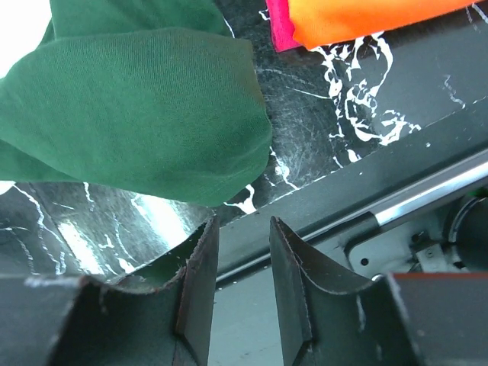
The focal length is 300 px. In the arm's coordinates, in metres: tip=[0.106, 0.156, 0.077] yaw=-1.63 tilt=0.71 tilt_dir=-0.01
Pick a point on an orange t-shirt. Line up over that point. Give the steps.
Orange t-shirt: at (324, 22)
Where the gripper would land: (249, 196)
Gap right in the image: about 0.044 m
Gap up in the image: about 0.106 m
Image right, in the arm's axes = (cos(yaw), sin(yaw)) = (cos(-1.63), sin(-1.63)) = (-0.059, -0.998)
Image up, in the arm's axes = (-sin(yaw), cos(yaw)) = (0.998, -0.059)
Move = gap right * image right + gap up * image up = 0.044 * (-0.059, -0.998) + 0.106 * (0.998, -0.059) = (0.103, -0.050) m
New position = tip + move = (0.106, 0.156) + (0.103, -0.050) = (0.209, 0.106) m
Distance to move = sqrt(0.103^2 + (-0.050)^2) = 0.114 m
Lined up before the move (within 0.02 m)? 0.114 >= 0.02, so no
